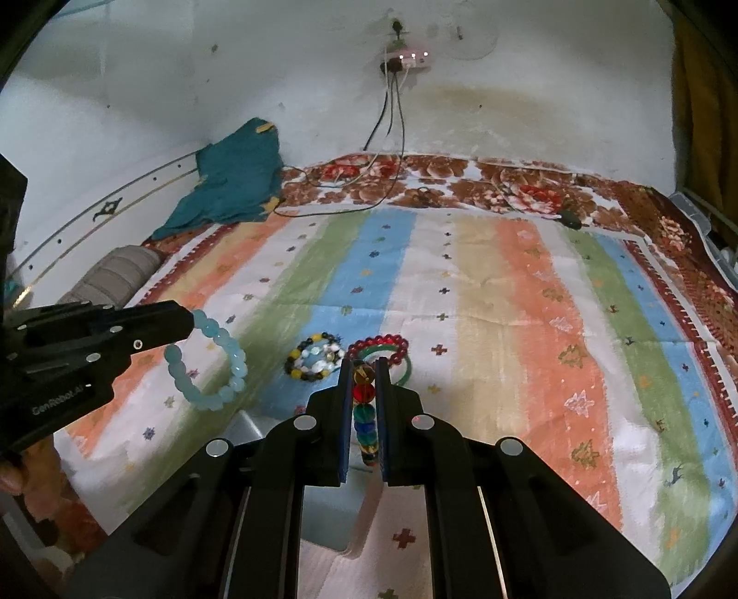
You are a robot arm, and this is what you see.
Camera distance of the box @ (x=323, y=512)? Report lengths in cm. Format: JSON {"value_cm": 20.5}
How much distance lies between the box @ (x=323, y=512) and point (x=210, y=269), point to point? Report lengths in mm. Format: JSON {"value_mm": 562}
